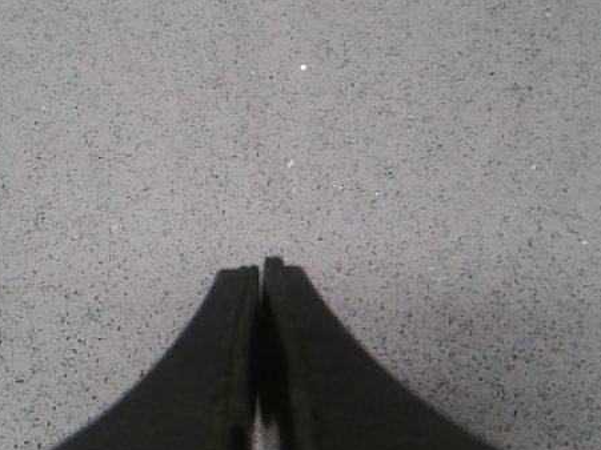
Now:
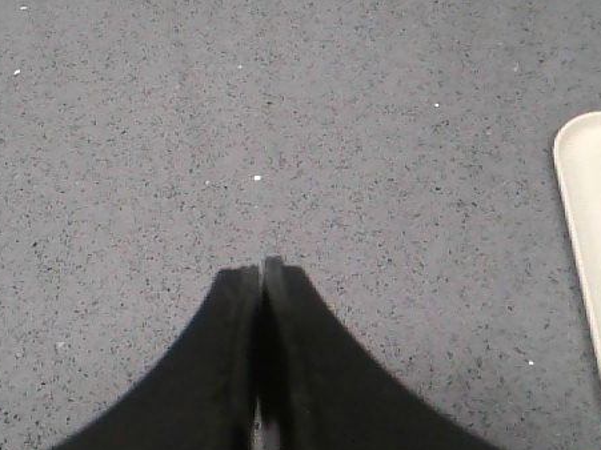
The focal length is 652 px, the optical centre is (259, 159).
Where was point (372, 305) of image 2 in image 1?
[421, 189]
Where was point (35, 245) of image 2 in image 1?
[85, 136]
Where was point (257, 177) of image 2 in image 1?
[304, 67]
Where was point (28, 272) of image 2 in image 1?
[80, 161]
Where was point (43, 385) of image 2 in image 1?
[99, 265]
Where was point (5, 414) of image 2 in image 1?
[65, 291]
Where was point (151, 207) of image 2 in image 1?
[197, 97]
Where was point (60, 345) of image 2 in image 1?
[114, 228]
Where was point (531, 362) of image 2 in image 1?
[584, 242]
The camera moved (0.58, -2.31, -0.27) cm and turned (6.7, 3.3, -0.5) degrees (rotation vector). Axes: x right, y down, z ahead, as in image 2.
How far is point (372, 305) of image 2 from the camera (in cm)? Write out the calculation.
Same point in image 1: (421, 189)
Lens distortion: small
With the camera's turn undone = (421, 189) rotated by (-6.7, -3.3, 0.5) degrees = (383, 267)
Parallax in y = 267 - 305 = -38 px
Pixels from centre = 267 - 159 = 108 px
Depth = (focal length * move down - pixels from centre * move ahead) / parallax = (652 * (-2.31) - 108 * (-0.27)) / (-38) = (-1506.12 - (-29.16)) / (-38) = -1476.96 / (-38) = 38.9 cm
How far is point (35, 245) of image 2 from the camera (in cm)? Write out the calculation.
Same point in image 1: (85, 136)
Lens distortion: small
With the camera's turn undone = (85, 136) rotated by (-6.7, -3.3, 0.5) degrees = (43, 211)
Parallax in y = 211 - 245 = -34 px
Pixels from centre = 211 - 159 = 52 px
Depth = (focal length * move down - pixels from centre * move ahead) / parallax = (652 * (-2.31) - 52 * (-0.27)) / (-34) = (-1506.12 - (-14.04)) / (-34) = -1492.08 / (-34) = 43.9 cm
